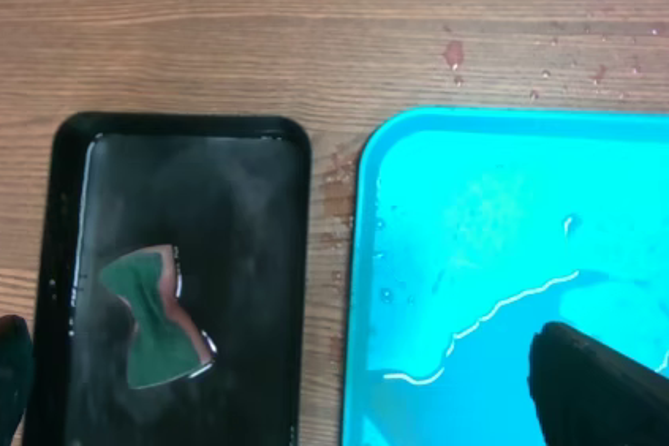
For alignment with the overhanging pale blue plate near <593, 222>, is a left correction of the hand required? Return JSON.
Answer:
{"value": false}
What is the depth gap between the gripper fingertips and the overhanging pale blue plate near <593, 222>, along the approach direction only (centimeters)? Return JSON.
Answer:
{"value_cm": 22.2}
